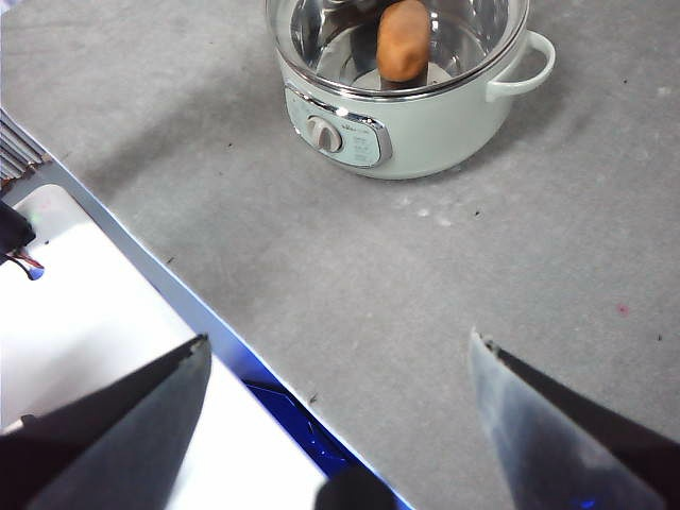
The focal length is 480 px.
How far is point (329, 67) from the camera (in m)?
0.540
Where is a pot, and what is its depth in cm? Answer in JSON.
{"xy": [425, 128], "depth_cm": 42.6}
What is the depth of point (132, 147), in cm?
59.0
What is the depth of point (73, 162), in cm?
59.1
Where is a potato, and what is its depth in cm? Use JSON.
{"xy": [404, 40], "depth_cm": 47.1}
